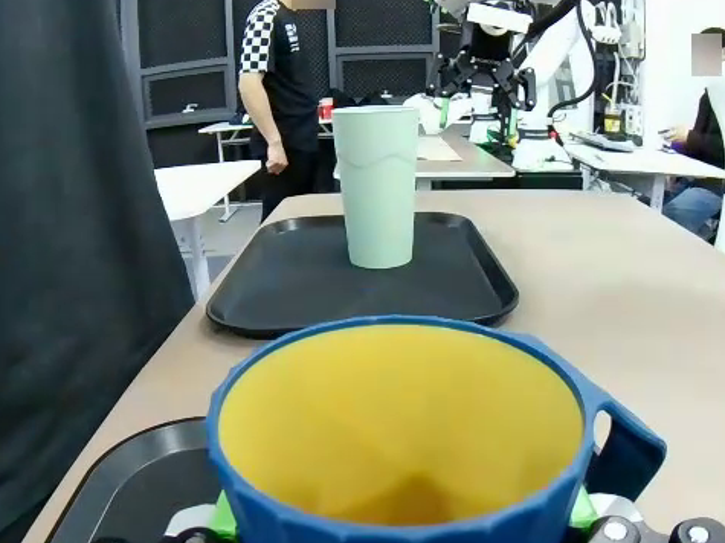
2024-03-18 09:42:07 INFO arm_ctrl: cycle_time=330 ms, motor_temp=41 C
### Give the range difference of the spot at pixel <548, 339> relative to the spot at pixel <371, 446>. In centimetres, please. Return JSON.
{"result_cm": 25.3}

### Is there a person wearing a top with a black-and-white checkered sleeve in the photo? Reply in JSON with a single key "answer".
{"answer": "yes"}

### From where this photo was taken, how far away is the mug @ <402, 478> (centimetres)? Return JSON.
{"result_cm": 14.4}

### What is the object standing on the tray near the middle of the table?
a pale green cup

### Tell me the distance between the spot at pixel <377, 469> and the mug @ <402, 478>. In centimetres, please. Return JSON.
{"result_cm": 0.8}

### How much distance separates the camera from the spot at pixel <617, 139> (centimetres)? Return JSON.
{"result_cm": 245.3}

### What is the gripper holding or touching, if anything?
a blue mug with a yellow inside

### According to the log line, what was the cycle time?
330 ms

